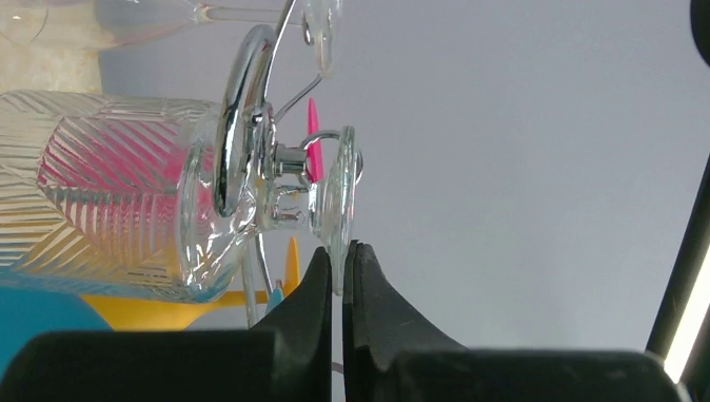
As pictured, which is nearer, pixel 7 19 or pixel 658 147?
pixel 7 19

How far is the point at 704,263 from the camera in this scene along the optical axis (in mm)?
2182

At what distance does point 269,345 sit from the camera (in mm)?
35

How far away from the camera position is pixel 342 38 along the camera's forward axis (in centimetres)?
67.0

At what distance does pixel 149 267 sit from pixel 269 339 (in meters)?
0.092

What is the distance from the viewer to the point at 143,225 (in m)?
0.112

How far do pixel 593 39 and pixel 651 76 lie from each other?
108mm

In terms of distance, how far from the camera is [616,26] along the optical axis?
0.653m

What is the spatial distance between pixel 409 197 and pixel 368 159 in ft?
0.305

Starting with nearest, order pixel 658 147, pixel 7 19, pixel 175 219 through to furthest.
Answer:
pixel 175 219, pixel 7 19, pixel 658 147

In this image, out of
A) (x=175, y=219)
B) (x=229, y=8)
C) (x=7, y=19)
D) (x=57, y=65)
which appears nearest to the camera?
(x=175, y=219)

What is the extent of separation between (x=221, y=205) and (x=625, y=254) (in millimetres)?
830

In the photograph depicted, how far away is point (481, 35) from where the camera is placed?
2.173 feet

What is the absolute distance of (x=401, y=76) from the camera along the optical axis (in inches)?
27.02

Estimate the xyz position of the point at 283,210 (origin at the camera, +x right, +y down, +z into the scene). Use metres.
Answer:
(-0.021, 0.003, 0.135)

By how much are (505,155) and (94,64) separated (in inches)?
24.31

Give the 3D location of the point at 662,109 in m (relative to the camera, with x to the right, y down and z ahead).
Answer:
(0.467, -0.140, 0.693)

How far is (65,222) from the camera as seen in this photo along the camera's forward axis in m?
0.111

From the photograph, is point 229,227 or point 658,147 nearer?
point 229,227

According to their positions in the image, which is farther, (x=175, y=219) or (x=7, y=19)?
(x=7, y=19)

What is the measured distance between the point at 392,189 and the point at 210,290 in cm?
63.1

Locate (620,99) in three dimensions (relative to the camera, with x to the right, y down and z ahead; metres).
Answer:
(0.402, -0.153, 0.688)

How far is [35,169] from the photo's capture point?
109mm
